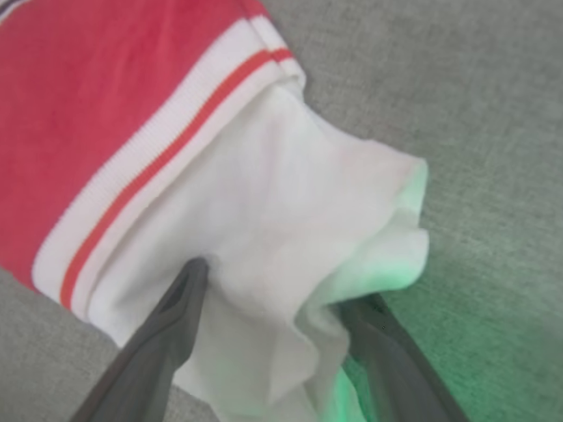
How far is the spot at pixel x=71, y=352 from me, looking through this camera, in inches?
4.6 in, roughly.
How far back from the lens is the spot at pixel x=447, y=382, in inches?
About 3.7 in.
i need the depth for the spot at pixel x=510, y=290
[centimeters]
Somewhere near 9.1 cm.
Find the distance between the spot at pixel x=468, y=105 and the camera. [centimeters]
It's 9.4 cm away.
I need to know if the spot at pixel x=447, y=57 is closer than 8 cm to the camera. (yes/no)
No
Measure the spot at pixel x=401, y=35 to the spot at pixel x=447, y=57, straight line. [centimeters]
Best guess: 1.5 cm.
